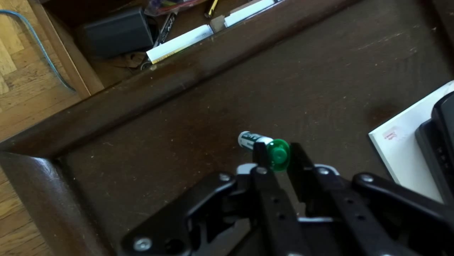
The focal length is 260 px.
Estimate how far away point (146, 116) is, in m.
0.271
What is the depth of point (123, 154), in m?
0.269
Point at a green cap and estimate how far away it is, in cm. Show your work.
Pixel: (278, 148)
Opposite edges: (276, 139), (283, 170)
Span in pixels = sqrt((283 - 276)**2 + (170 - 139)**2) = 32 px
Real span ~ 2.0 cm
Depth = focal length * real span / span in pixels = 260 * 2.0 / 32 = 16.2 cm
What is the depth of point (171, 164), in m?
0.274
